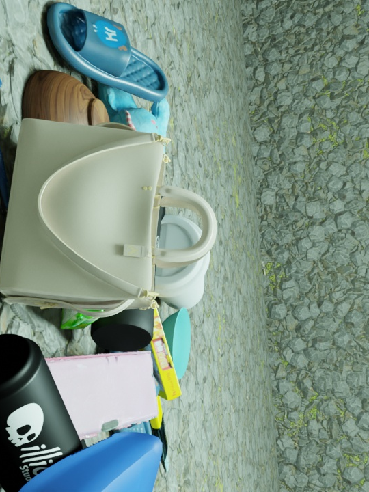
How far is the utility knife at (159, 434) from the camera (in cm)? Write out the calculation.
Edge pixels: (157, 396), (163, 472)
True size across the view ≈ 12.6 cm
Size in the image = sqrt((163 - 157)^2 + (472 - 396)^2) = 76 px
Focal length ≈ 630 px
Distance from the camera = focal length * true size / size in the image = 630 * 12.6 / 76 = 104.4 cm
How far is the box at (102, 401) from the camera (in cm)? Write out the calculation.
Edge pixels: (59, 392), (157, 392)
True size across the view ≈ 11.3 cm
Size in the image = 157 - 59 = 98 px
Distance from the camera = focal length * true size / size in the image = 630 * 11.3 / 98 = 72.6 cm
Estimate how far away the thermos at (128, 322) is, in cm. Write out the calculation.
Edge pixels: (165, 209), (91, 336)
True size across the view ≈ 18.4 cm
Size in the image = sqrt((165 - 91)^2 + (336 - 209)^2) = 147 px
Distance from the camera = focal length * true size / size in the image = 630 * 18.4 / 147 = 78.9 cm
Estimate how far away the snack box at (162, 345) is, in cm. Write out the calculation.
Edge pixels: (152, 304), (174, 399)
True size across the view ≈ 14.3 cm
Size in the image = sqrt((174 - 152)^2 + (399 - 304)^2) = 98 px
Distance from the camera = focal length * true size / size in the image = 630 * 14.3 / 98 = 91.9 cm
